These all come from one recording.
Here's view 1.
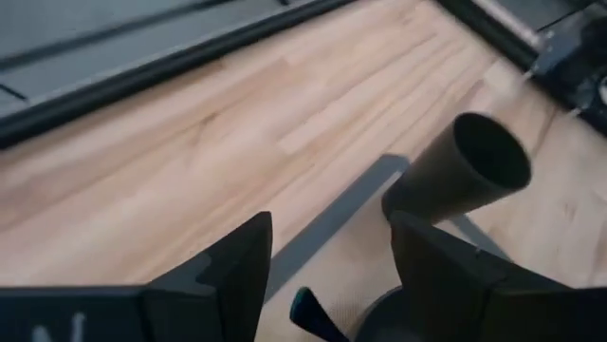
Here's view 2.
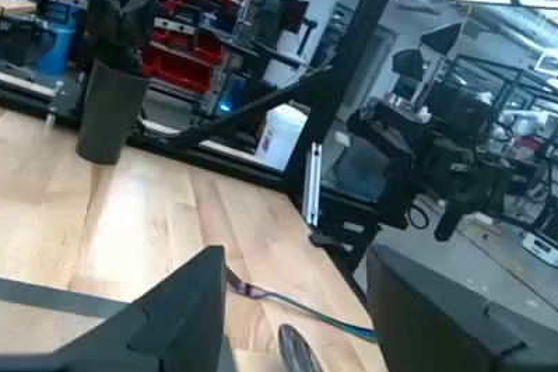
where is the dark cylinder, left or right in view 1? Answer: right
